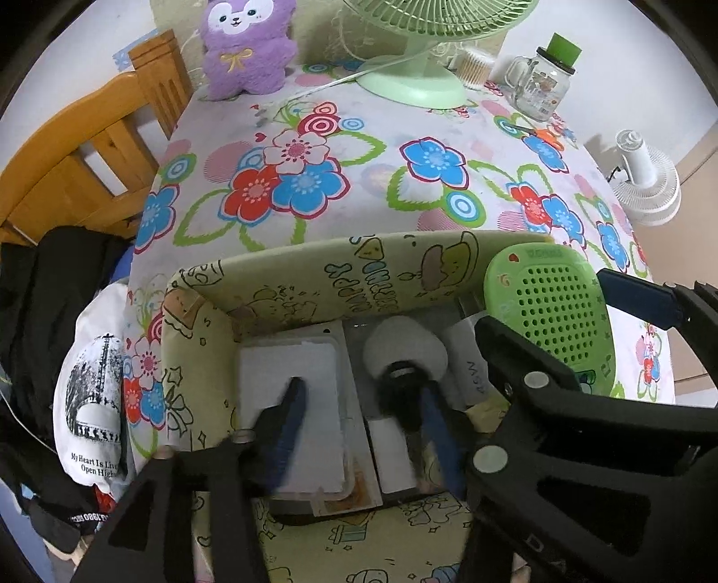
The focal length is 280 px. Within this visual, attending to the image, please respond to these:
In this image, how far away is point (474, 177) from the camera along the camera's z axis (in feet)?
0.84

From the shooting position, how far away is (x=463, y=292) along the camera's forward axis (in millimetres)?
162

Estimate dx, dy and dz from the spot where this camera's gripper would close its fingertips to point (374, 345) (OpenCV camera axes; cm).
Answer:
(0.8, -1.5, 4.3)

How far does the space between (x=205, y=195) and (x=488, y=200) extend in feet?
0.94

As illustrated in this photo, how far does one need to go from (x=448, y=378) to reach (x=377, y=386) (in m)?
0.05

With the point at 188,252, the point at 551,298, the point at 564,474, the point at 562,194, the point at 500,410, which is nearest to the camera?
the point at 564,474

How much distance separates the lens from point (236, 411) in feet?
0.42

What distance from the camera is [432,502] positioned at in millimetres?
135

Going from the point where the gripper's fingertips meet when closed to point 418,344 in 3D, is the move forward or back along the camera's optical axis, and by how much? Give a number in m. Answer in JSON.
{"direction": "forward", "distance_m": 0.040}

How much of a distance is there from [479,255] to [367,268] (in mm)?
56

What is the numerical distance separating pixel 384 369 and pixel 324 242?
9.1 cm

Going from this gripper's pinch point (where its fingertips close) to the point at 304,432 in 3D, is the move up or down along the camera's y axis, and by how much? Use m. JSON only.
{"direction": "down", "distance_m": 0.022}

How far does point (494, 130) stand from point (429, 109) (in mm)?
98

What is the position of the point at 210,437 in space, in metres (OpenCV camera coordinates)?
(-0.067, 0.055, 0.100)

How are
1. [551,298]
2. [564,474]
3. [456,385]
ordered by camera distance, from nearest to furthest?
[564,474] → [551,298] → [456,385]

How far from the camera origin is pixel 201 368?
10.8 cm

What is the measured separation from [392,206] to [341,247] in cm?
14.8

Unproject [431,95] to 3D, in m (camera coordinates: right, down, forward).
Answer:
(0.096, -0.302, 0.285)

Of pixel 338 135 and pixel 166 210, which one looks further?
pixel 338 135

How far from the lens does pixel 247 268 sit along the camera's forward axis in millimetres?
104

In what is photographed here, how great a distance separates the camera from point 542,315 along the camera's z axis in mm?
103

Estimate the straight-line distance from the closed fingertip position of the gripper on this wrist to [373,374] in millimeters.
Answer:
39

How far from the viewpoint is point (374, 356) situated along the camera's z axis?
17.1cm

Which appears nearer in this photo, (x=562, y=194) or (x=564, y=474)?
(x=564, y=474)

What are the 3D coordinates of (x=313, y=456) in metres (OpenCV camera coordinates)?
(-0.023, 0.069, 0.118)

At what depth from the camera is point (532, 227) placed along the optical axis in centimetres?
24.6

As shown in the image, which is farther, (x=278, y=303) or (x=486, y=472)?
(x=278, y=303)
